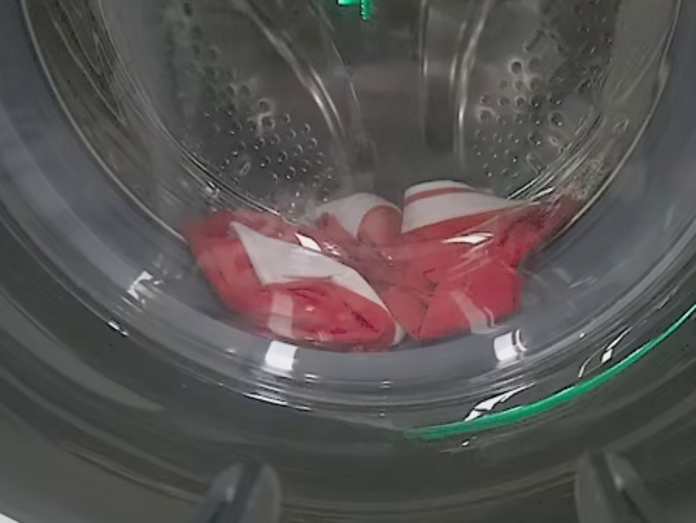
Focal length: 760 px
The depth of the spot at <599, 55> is 13 inches.
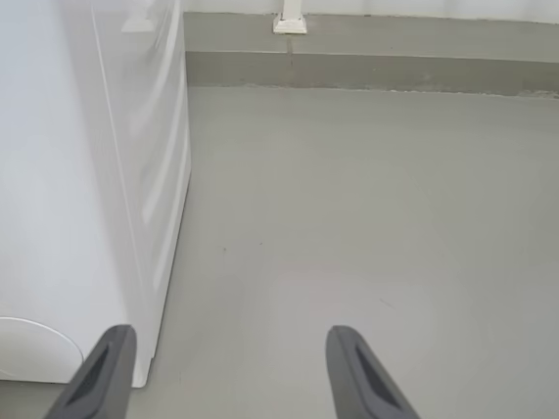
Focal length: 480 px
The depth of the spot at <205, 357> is 20 inches.
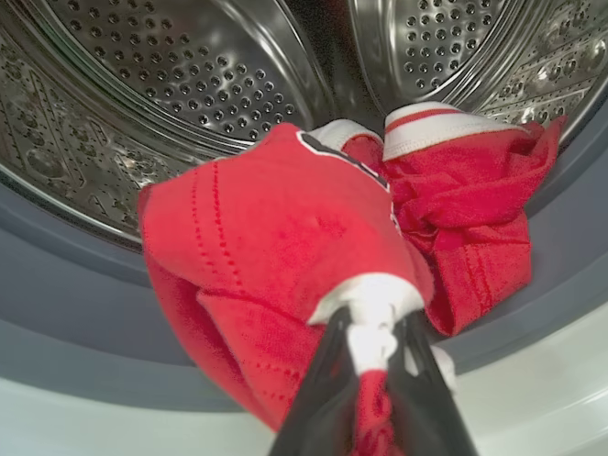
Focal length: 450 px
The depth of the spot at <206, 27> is 17 inches.
